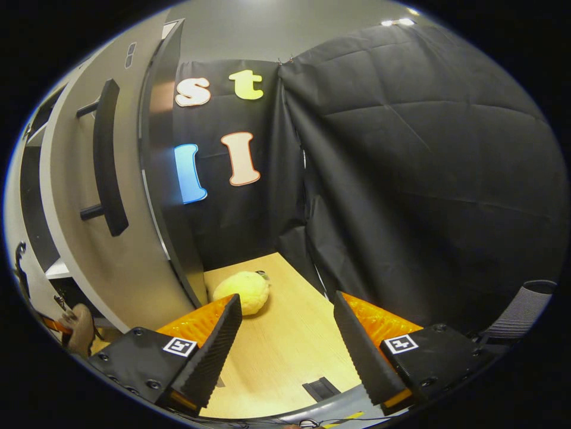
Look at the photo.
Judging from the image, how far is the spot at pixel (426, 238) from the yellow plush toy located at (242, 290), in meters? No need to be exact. 0.65 m.
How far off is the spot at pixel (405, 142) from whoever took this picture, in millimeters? 488 mm.
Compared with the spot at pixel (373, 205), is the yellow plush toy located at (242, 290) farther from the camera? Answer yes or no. No.
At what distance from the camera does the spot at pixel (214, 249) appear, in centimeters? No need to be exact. 88 cm.
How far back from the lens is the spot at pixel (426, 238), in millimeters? 524 mm.
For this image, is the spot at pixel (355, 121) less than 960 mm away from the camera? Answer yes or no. Yes.
